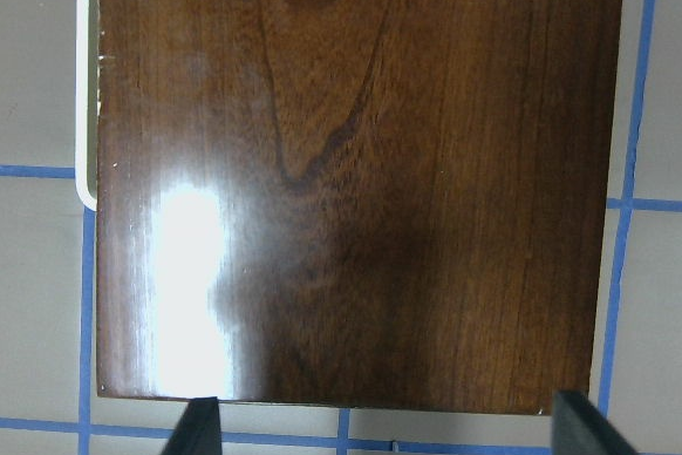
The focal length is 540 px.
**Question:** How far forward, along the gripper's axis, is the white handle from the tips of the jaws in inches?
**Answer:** roughly 7.0 inches

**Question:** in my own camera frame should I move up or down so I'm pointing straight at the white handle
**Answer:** up

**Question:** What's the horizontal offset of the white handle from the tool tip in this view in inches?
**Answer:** left 6.7 inches

